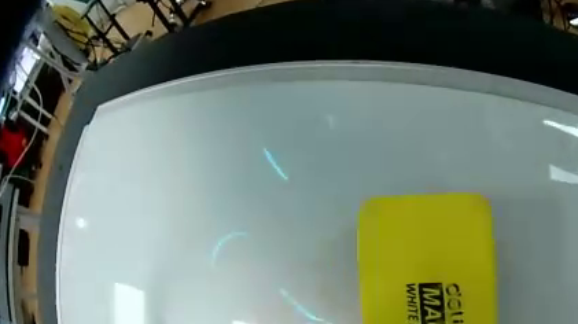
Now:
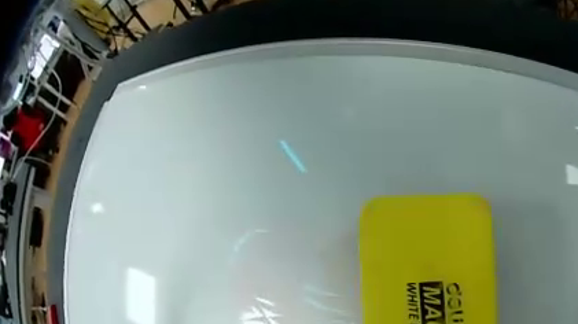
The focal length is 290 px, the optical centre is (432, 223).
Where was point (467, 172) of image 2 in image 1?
hidden
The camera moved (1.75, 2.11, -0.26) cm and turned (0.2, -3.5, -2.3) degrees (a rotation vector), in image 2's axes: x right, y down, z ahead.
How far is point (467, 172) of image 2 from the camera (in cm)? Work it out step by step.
In image 1: hidden, so can't triangulate
Depth ≈ 13.7 cm
